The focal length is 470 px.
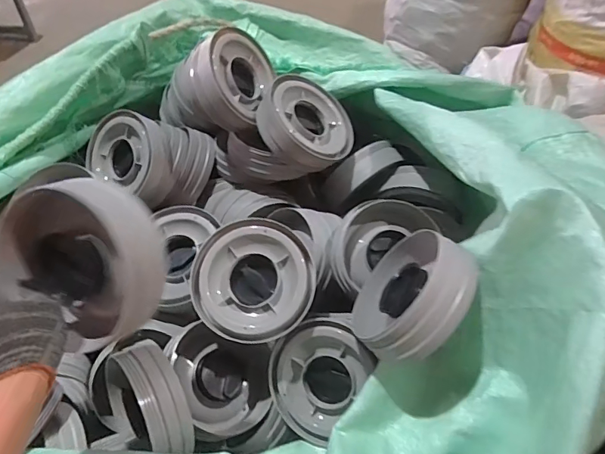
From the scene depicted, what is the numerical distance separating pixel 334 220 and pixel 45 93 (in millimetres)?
560

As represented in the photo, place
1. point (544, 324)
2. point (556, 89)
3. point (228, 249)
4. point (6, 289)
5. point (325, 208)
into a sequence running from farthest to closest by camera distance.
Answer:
point (556, 89) > point (325, 208) > point (228, 249) > point (544, 324) > point (6, 289)

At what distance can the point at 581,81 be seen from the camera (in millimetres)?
1268

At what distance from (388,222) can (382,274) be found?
0.344 feet

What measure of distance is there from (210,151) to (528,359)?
57.9cm

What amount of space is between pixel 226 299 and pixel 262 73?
14.84 inches

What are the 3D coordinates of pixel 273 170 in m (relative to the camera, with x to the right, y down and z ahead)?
(-0.046, -0.089, 0.735)

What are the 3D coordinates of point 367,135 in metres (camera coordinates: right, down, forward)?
(0.128, -0.181, 0.931)

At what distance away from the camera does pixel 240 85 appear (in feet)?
2.434

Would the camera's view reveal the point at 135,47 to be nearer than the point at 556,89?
Yes

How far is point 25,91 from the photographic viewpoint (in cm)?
80.0

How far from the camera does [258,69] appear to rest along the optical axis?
0.758 metres

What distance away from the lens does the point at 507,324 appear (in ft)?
1.748

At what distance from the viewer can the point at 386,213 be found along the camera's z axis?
68.6cm

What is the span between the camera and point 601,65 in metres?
1.222

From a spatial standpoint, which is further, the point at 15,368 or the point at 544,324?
the point at 544,324

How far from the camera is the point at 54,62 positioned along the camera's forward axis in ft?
2.776

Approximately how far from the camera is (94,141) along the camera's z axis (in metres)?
0.800

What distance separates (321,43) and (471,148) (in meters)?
0.558

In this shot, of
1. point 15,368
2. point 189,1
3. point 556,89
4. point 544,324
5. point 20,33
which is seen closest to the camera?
point 15,368

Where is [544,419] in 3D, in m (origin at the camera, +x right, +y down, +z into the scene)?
(0.228, 0.182, 0.448)

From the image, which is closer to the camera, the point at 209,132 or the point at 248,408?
the point at 248,408

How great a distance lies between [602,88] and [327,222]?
3.192 feet
